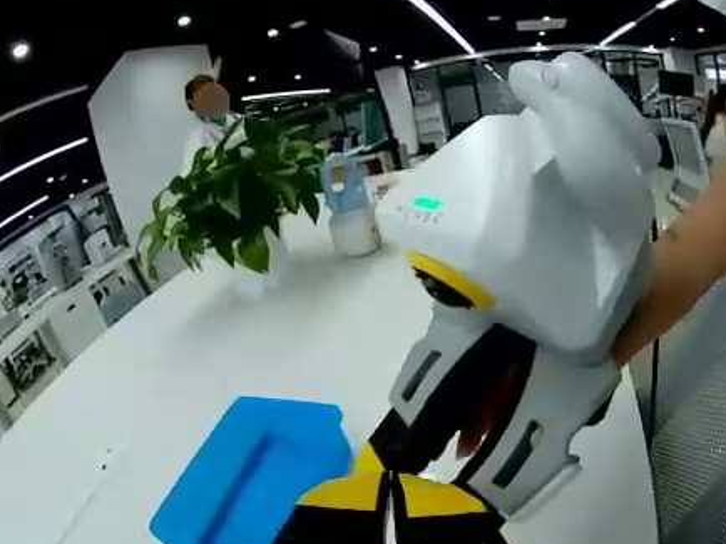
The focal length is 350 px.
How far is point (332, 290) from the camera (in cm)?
60.9
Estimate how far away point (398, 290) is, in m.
0.551
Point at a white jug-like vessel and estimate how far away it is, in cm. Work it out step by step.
Location: (350, 211)
Endpoints: (328, 209), (371, 200)
Apparent size = sqrt((371 - 328)**2 + (209 - 200)**2) = 44 px
True size ~ 8.7 cm
Depth = focal length * true size / apparent size = 350 * 8.7 / 44 = 69.2 cm
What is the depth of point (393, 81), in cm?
531.6
